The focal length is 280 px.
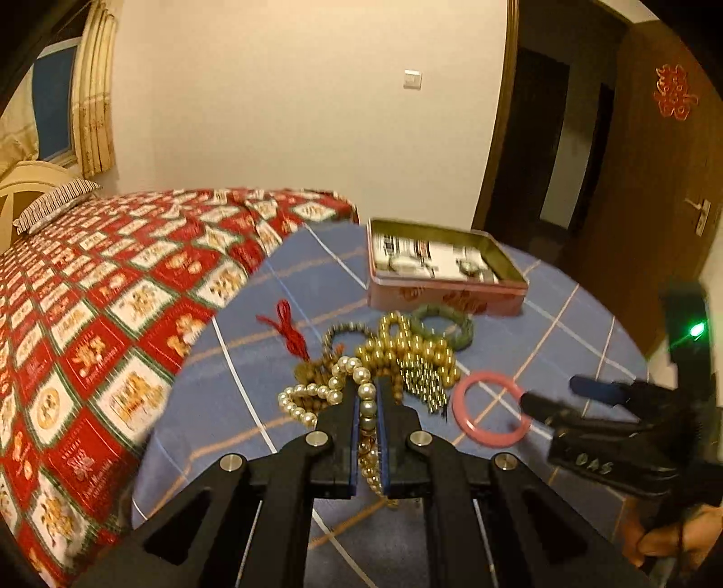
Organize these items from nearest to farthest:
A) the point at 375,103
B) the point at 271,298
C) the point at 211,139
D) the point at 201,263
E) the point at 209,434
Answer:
the point at 209,434 → the point at 271,298 → the point at 201,263 → the point at 375,103 → the point at 211,139

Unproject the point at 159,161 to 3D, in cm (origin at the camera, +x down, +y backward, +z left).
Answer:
(-119.9, -152.6, 163.9)

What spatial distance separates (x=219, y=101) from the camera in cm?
121.4

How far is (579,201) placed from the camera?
7.630ft

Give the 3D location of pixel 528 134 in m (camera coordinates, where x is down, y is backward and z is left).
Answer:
(-1.868, -2.104, -1.725)

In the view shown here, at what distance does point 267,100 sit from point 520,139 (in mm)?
2481

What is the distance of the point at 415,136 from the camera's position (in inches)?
47.37

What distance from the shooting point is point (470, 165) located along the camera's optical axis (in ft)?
4.017

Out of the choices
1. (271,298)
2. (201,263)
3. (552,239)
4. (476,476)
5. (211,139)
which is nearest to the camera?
(476,476)

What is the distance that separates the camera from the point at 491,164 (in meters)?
1.189

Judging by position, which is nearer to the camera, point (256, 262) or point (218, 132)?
point (256, 262)

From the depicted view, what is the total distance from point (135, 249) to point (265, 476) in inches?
20.96

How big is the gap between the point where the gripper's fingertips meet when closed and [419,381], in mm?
112

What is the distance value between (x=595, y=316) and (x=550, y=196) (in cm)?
304.7

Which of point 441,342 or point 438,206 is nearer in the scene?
point 441,342

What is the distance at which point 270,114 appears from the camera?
124.6cm

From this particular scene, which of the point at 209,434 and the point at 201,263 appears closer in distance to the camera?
the point at 209,434

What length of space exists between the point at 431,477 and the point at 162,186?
100.51 inches

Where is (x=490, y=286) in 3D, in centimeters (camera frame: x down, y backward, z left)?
(-2.8, -29.5, -14.4)

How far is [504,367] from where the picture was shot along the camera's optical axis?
10.09 inches

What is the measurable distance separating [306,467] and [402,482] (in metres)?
0.025

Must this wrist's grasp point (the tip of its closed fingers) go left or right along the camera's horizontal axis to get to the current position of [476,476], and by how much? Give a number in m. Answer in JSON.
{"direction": "right", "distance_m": 0.030}

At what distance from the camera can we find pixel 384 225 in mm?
400

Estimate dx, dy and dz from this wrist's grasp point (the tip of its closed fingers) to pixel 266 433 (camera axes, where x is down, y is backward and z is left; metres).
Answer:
(0.052, -0.047, 0.070)

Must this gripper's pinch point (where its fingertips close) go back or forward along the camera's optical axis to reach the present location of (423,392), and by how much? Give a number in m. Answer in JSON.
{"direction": "forward", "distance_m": 0.093}

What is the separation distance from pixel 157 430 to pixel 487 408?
0.279m

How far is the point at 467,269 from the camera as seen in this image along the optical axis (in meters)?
0.378
